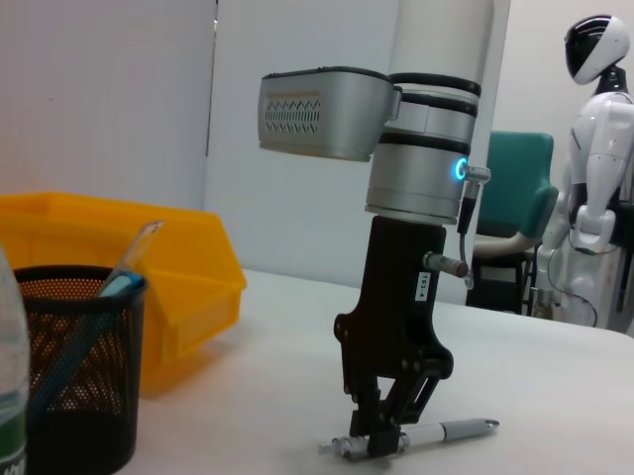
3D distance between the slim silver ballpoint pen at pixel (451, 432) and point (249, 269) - 20.5 in
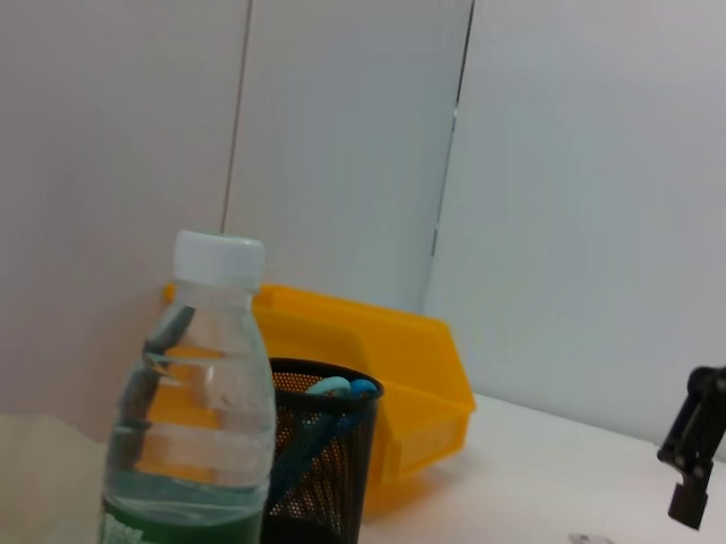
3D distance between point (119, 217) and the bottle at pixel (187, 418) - 11.6 in
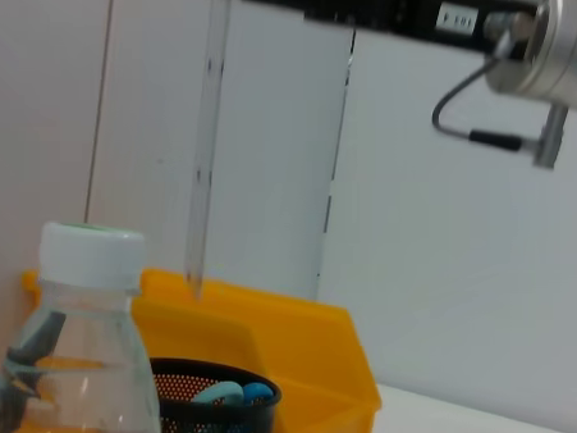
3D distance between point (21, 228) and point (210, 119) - 8.9 in
